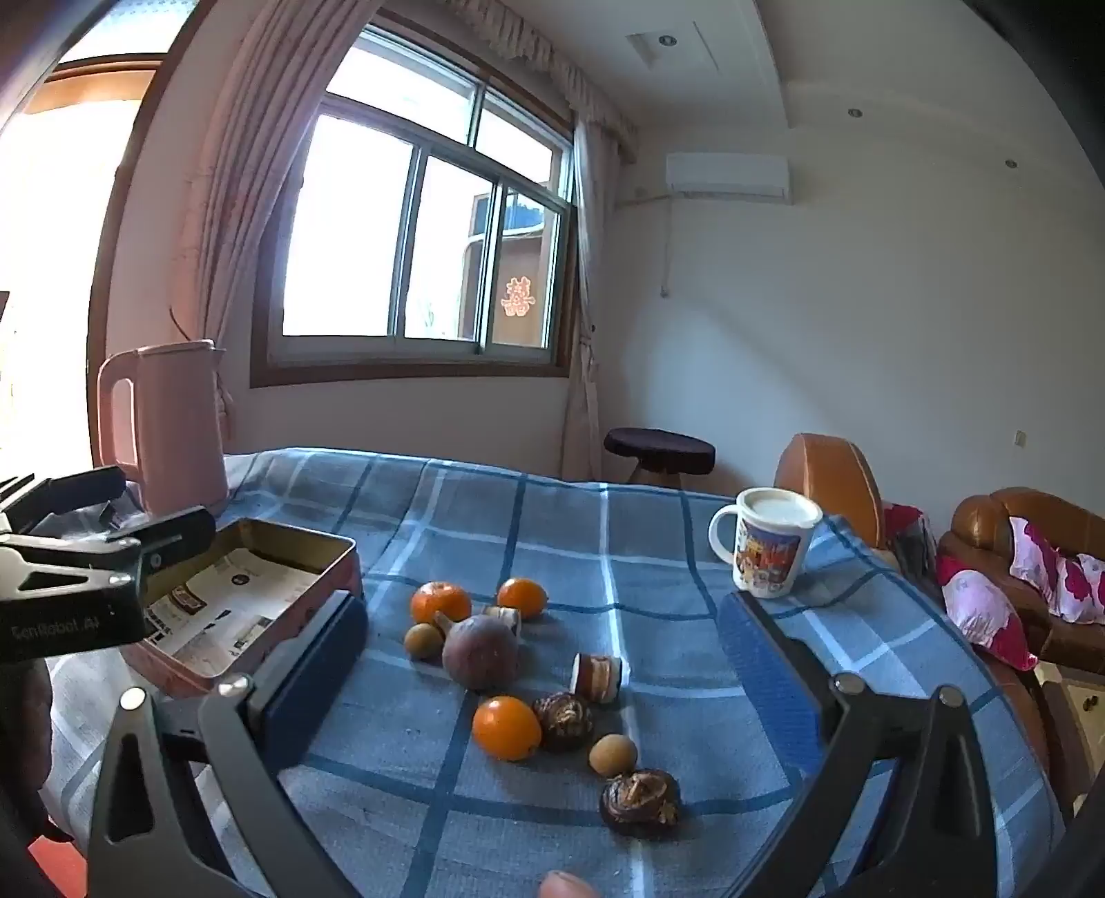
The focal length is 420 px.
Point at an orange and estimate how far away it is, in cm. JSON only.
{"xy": [504, 724], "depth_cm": 20.1}
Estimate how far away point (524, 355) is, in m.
2.30
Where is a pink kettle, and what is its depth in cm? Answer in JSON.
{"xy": [178, 469], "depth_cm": 39.0}
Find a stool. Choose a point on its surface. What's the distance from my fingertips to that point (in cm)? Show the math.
Where the fingertips would meet: at (543, 589), depth ≈ 12.9 cm
Stool: at (661, 453), depth ≈ 211.5 cm
Ahead = object depth - fingertip depth = 211.5 - 12.9 = 198.6 cm
Right of the fingertips ≈ 62.8 cm
Down from the fingertips ≈ -13.7 cm
Straight-line distance = √(ahead² + right² + down²) = √(198.6² + 62.8² + (-13.7)²) = 208.7 cm
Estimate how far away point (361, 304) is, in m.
1.44
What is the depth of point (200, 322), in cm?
79.4
